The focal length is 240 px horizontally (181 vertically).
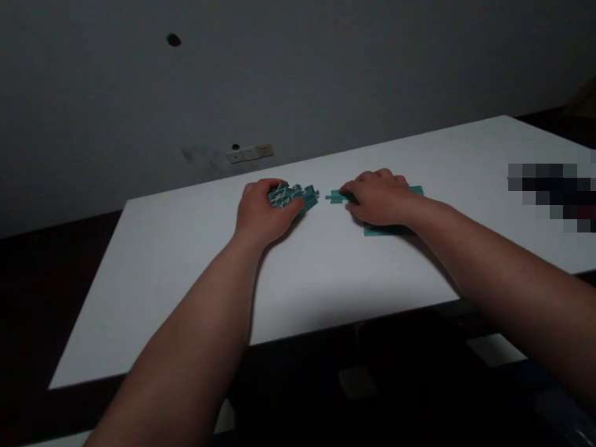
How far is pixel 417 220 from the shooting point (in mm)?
286

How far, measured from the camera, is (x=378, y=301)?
0.938 feet

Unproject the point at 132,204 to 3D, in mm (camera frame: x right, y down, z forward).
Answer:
(-365, -53, 549)

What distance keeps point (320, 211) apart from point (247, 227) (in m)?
0.14

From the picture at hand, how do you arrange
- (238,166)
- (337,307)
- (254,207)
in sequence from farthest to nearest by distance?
(238,166)
(254,207)
(337,307)

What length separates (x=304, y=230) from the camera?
0.39 metres

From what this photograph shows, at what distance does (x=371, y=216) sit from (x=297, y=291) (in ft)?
0.55

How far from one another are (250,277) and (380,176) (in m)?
0.27

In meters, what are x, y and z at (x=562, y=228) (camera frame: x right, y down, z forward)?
(0.380, 0.010, 0.337)

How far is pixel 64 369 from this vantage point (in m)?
0.31

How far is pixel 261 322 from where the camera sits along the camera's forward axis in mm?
293

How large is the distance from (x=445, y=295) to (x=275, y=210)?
0.26 meters

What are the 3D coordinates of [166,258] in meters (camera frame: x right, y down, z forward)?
(-0.226, 0.082, 0.420)

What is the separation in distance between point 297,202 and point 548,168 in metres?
0.38

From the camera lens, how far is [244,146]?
1260 millimetres

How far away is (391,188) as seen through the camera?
1.047 feet

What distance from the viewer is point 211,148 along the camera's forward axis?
1.23 m

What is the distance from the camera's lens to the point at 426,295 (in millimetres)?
282

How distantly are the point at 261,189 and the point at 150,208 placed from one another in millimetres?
306

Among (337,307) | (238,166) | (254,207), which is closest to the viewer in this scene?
(337,307)

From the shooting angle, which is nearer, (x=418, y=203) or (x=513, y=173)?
(x=418, y=203)

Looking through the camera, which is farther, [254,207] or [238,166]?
[238,166]
